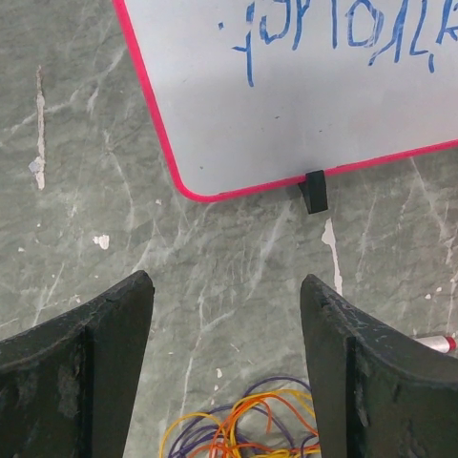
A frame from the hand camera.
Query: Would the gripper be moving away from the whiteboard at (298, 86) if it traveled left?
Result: Yes.
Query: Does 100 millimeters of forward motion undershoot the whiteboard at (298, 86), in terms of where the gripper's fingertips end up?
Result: Yes.
